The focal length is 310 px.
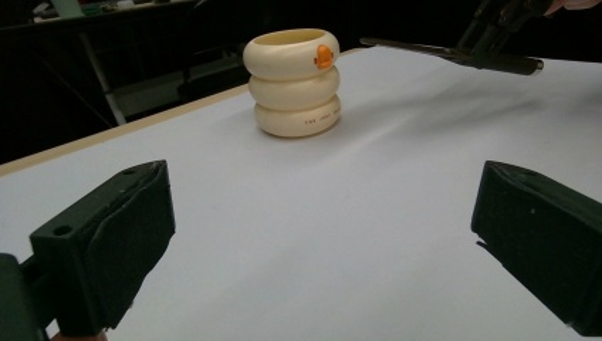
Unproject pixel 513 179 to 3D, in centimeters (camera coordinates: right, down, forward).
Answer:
(5.3, 0.2, 7.7)

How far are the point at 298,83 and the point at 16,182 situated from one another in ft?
1.036

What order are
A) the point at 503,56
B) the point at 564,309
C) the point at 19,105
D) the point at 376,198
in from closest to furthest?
the point at 564,309, the point at 376,198, the point at 503,56, the point at 19,105

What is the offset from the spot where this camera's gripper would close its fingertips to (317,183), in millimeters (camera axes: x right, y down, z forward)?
(4, 10, 163)

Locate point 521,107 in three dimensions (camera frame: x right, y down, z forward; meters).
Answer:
(0.264, -0.076, 0.366)

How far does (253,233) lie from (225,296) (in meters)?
0.053

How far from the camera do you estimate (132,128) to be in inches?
16.77

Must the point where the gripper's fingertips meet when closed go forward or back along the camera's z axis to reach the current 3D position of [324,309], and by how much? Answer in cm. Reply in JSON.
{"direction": "forward", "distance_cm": 6.3}

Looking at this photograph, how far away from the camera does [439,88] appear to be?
440 mm

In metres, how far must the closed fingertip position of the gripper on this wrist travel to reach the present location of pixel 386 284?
0.107

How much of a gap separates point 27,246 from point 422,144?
356 mm

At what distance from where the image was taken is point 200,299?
7.37 inches

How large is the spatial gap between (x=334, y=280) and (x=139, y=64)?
1725mm

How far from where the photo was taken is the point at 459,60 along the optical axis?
325 mm

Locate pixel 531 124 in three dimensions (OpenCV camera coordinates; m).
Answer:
(0.248, -0.050, 0.329)

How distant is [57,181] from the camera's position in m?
0.320

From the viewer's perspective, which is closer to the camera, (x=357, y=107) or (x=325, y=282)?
(x=325, y=282)

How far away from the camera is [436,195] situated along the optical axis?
248mm

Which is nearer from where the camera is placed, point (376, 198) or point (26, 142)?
point (376, 198)

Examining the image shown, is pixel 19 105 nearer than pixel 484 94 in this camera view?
No

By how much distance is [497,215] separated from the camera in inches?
3.18

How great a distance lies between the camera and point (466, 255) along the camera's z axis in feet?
0.645

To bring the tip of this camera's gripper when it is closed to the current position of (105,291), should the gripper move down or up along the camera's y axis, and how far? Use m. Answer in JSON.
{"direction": "down", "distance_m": 0.023}

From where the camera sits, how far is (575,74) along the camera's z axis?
0.438 metres

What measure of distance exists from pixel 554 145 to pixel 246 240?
0.978 feet

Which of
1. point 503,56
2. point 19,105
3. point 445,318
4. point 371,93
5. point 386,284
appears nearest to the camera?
point 445,318

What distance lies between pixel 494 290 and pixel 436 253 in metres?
0.037
